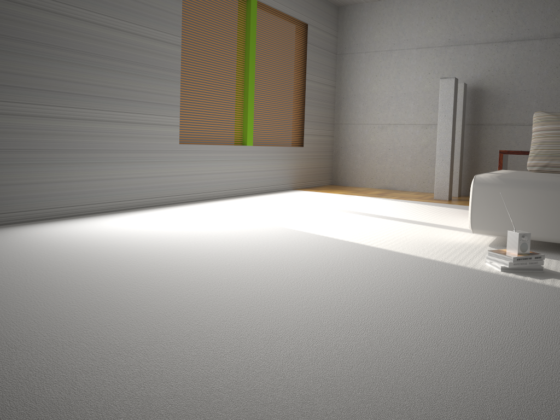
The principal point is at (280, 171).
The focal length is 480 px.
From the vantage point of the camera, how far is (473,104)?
7.35 metres

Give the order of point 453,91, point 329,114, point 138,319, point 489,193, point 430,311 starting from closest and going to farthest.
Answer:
point 138,319
point 430,311
point 489,193
point 453,91
point 329,114

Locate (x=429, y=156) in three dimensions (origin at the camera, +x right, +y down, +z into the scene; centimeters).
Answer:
(238, -23, 773)

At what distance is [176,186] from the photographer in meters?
5.35

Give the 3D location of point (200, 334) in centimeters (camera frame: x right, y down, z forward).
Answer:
(-29, 60, 178)

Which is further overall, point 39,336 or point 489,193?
point 489,193

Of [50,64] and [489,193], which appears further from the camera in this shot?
[50,64]

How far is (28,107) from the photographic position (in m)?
3.88

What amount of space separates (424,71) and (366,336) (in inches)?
261

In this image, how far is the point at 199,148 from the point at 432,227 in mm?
2747

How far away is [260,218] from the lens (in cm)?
455

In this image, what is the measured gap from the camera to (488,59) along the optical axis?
284 inches

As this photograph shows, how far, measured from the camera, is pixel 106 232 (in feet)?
12.0

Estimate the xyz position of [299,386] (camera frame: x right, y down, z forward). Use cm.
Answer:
(6, 63, 142)

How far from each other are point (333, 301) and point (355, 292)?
0.61 feet

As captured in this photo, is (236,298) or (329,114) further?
(329,114)

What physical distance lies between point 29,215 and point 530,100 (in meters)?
6.53

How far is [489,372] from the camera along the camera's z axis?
5.09 ft

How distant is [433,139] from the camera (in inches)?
302

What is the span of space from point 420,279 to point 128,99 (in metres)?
3.33

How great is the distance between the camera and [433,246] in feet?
11.5

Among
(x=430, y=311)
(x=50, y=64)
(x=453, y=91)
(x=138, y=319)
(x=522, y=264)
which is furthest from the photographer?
(x=453, y=91)

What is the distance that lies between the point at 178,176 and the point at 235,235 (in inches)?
75.3
